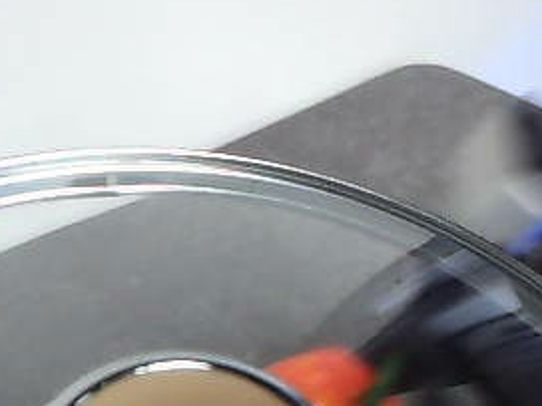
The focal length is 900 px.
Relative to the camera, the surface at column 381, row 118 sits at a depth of 44.8 inches.
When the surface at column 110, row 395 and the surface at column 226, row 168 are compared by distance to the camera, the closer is the surface at column 110, row 395.
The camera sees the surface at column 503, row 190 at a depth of 13.2 inches.
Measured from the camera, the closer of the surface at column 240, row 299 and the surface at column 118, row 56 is the surface at column 240, row 299.
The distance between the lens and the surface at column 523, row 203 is 12.5 inches.
